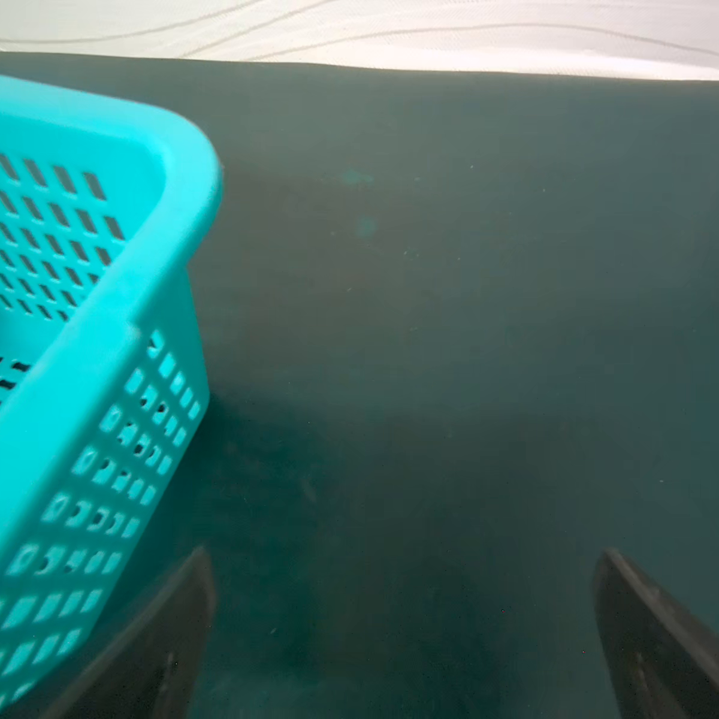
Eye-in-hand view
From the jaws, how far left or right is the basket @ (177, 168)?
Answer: About 0.061 m left, I think.
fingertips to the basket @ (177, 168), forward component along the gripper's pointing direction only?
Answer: It's 0.063 m.
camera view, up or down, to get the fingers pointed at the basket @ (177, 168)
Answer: Up from the camera's view.
